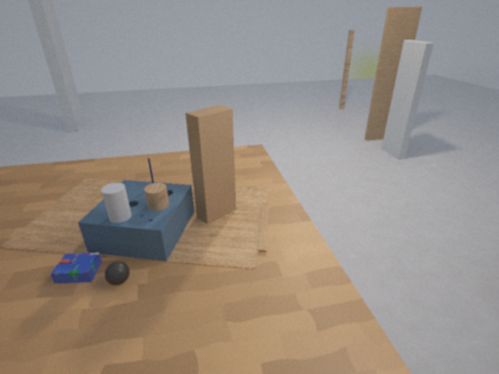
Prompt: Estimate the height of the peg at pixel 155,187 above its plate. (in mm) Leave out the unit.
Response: 40

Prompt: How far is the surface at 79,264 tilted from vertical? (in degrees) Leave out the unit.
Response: 90

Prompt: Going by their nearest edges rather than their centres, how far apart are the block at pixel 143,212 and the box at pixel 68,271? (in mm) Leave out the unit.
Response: 19

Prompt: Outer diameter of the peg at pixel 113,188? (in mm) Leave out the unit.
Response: 39

